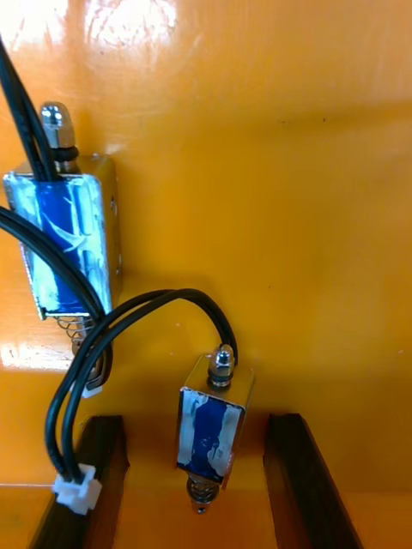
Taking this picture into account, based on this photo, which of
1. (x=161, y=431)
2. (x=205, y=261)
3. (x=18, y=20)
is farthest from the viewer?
(x=161, y=431)

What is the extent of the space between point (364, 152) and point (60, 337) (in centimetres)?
8.1

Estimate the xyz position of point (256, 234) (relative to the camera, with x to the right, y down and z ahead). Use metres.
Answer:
(0.013, -0.007, 0.073)

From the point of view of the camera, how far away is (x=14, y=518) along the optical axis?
105mm

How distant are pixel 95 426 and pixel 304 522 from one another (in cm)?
5.6

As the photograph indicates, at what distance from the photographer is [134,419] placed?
0.10m

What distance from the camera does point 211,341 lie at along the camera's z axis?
8.7cm

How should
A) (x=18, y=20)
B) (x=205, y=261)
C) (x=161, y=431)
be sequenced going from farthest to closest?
(x=161, y=431), (x=205, y=261), (x=18, y=20)

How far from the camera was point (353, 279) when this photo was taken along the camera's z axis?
0.08m

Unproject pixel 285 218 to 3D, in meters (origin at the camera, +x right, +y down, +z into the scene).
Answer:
(0.019, -0.010, 0.072)

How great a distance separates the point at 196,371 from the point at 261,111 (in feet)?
0.20

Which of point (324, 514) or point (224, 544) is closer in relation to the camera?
point (324, 514)

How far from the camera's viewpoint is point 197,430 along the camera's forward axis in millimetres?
80

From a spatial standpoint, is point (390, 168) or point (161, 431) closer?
point (390, 168)

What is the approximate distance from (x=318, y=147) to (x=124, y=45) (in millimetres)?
40

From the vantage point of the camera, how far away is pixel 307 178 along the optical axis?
0.07m

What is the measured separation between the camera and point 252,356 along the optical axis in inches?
3.51

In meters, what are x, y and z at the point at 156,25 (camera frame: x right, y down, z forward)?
(-0.007, -0.041, 0.056)

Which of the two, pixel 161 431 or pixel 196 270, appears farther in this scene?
pixel 161 431

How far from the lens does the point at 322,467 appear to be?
0.08 metres

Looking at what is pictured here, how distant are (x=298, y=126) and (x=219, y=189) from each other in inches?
0.75

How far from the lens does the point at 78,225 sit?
57 mm

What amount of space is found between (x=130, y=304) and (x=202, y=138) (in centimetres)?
3.6
